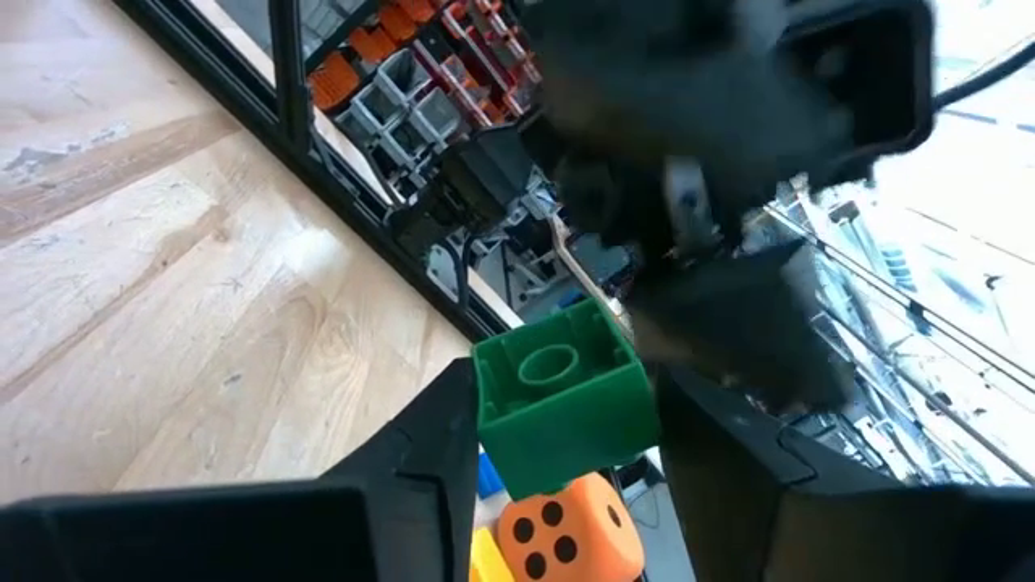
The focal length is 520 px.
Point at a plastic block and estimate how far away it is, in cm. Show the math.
Pixel: (565, 393)
Edges: (477, 433), (642, 367)
Size in pixels = sqrt((642 - 477)^2 + (433 - 367)^2) = 178 px
Actual size: about 3.2 cm
Depth = focal length * actual size / size in pixels = 520 * 3.2 / 178 = 9.3 cm
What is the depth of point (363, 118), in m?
2.12
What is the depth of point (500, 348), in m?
0.11
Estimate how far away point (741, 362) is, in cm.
11.6
